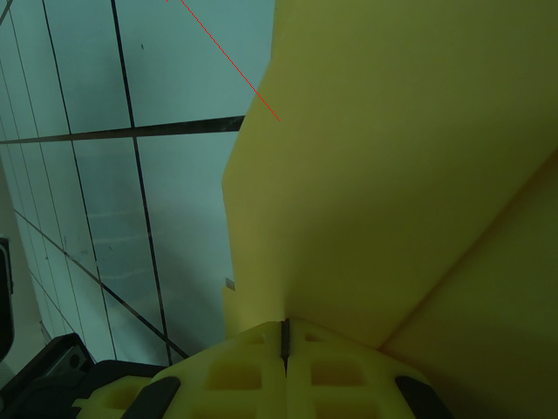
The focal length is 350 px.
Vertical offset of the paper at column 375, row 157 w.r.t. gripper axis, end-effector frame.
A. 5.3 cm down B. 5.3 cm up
B

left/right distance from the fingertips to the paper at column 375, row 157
1.6 cm right

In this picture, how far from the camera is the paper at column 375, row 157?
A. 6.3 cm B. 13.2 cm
A

